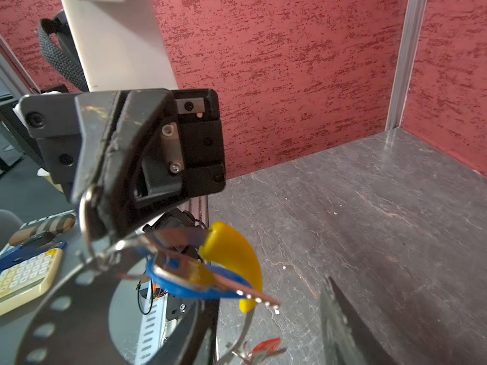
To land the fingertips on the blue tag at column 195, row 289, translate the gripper 2 cm left, 2 cm up and 2 cm back.
